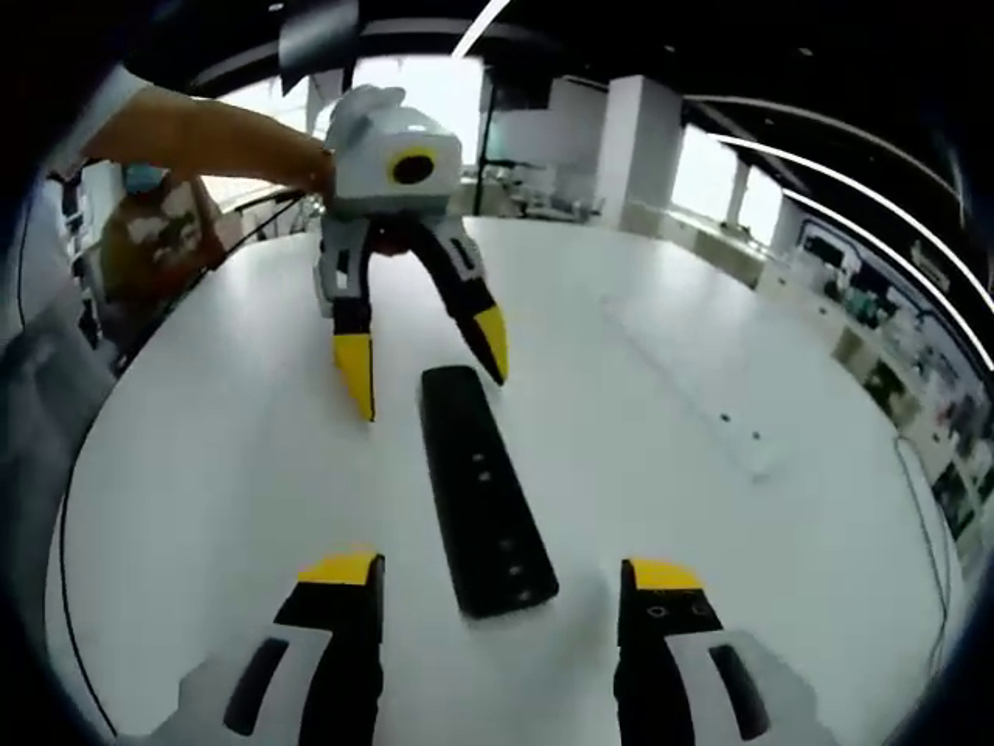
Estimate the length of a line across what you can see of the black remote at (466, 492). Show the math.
Physical size ≈ 4.1 cm
Edges: (435, 503), (516, 476)
Size in the image = sqrt((516 - 435)^2 + (503 - 476)^2) = 85 px
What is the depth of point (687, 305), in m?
0.41
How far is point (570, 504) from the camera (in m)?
0.16
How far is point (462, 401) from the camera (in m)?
0.19
